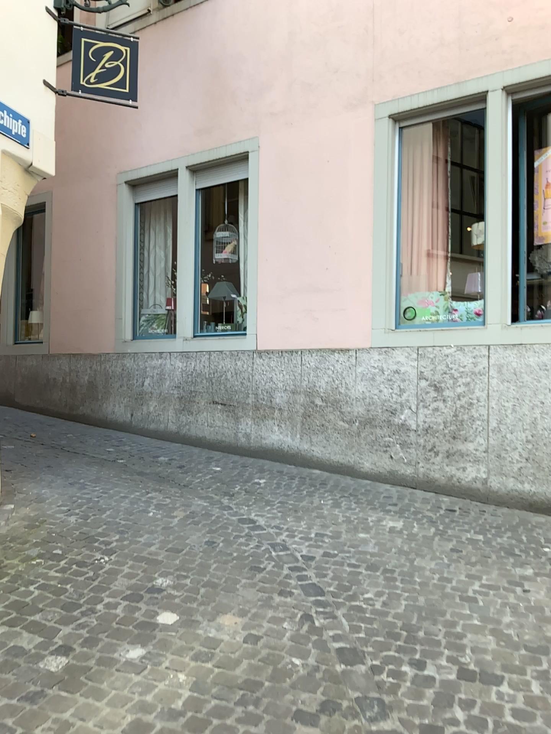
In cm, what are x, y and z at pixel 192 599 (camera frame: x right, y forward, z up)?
(-41, 302, -115)

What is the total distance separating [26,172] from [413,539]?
12.0 feet

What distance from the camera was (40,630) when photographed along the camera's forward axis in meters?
2.67

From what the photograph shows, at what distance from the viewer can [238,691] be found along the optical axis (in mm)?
2293

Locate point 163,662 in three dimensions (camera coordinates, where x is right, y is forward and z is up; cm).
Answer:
(-45, 245, -118)

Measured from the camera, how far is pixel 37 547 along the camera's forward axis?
358cm

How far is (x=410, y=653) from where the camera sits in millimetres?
2588

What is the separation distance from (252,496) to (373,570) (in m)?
1.58

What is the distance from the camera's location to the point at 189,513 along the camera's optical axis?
434cm

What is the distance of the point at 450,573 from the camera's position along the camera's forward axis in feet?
11.3

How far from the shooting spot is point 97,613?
2828 millimetres

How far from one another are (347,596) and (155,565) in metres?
1.08

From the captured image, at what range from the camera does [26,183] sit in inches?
171

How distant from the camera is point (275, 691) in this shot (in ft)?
7.57

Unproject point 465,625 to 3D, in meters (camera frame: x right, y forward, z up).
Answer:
(0.87, 2.84, -1.20)
